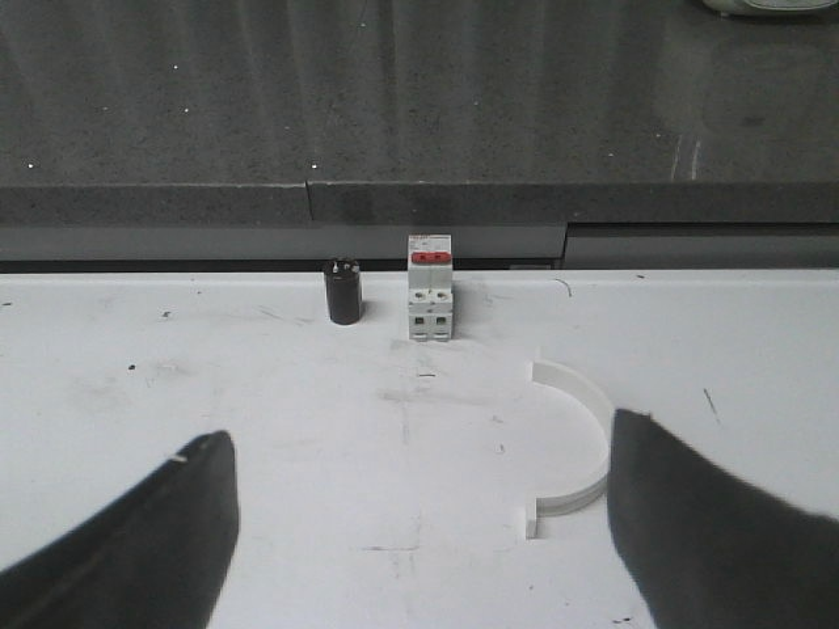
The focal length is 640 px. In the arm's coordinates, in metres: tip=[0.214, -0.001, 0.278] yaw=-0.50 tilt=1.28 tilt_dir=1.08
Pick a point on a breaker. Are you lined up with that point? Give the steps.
Breaker: pixel (429, 252)
Going straight down, the gripper lands: below the image
Error right in the image ≈ -0.001 m
Error up in the image ≈ 0.349 m
Image right, in the arm's axes = (cos(yaw), sin(yaw)) = (cos(-0.50), sin(-0.50)) = (0.878, -0.479)
Image up, in the arm's axes = (-sin(yaw), cos(yaw)) = (0.479, 0.878)
Move = error right * image right + error up * image up = -0.001 * (0.878, -0.479) + 0.349 * (0.479, 0.878) = (0.166, 0.307) m
Goal = tip + move = (0.214, -0.001) + (0.166, 0.307) = (0.380, 0.306) m
Distance to move = sqrt(0.166^2 + 0.307^2) = 0.349 m
Lined up (within 0.02 m)? 0.349 >= 0.02, so no
